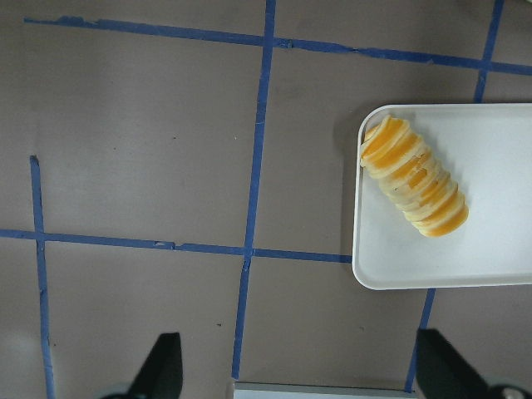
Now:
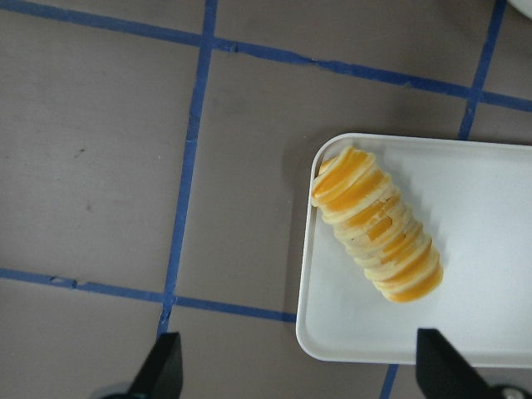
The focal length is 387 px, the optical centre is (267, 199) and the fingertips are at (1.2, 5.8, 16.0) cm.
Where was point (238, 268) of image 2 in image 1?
[302, 223]
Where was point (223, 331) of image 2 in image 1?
[292, 274]
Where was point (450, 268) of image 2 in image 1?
[473, 207]
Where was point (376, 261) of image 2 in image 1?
[415, 205]
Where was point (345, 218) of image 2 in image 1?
[389, 172]
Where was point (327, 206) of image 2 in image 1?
[374, 165]
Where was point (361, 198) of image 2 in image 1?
[401, 155]
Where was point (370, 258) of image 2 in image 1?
[410, 203]
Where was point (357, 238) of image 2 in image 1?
[399, 188]
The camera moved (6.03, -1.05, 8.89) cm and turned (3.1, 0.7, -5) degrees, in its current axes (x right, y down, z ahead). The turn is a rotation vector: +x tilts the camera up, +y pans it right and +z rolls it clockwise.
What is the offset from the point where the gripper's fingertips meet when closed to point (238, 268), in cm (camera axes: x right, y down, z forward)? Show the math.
Same point in image 1: (302, 223)
Lens distortion: small
Without the rotation = (302, 223) rotated by (-3.1, -0.7, 5) degrees = (294, 247)
Disparity in x = 294 - 238 = 56 px
Pixels from centre = 294 - 267 = 27 px
Depth = (focal length * move right - pixels from centre * move ahead) / disparity = (387 * 6.03 - 27 * 8.89) / 56 = (2333.61 - 240.03) / 56 = 2093.58 / 56 = 37.4 cm
Right of the camera = (x - centre x) * depth / focal length = (238 - 267) * 37.4 / 387 = -2.8 cm
Down from the camera = (y - centre y) * depth / focal length = (268 - 199) * 37.4 / 387 = 6.7 cm
Offset = (right, down, depth) - fingertips = (-2.8, 6.7, 37.4) - (1.2, 5.8, 16.0) = (-4.0, 0.9, 21.4) cm
Between the fingers? no
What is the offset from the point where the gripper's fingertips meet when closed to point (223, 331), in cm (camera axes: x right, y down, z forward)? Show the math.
Same point in image 1: (292, 274)
Lens distortion: small
Without the rotation = (292, 274) rotated by (-3.1, -0.7, 5) degrees = (280, 298)
Disparity in x = 280 - 223 = 57 px
Pixels from centre = 280 - 267 = 13 px
Depth = (focal length * move right - pixels from centre * move ahead) / disparity = (387 * 6.03 - 13 * 8.89) / 57 = (2333.61 - 115.57) / 57 = 2218.04 / 57 = 38.9 cm
Right of the camera = (x - centre x) * depth / focal length = (223 - 267) * 38.9 / 387 = -4.4 cm
Down from the camera = (y - centre y) * depth / focal length = (331 - 199) * 38.9 / 387 = 13.3 cm
Offset = (right, down, depth) - fingertips = (-4.4, 13.3, 38.9) - (1.2, 5.8, 16.0) = (-5.6, 7.5, 22.9) cm
Between the fingers? no
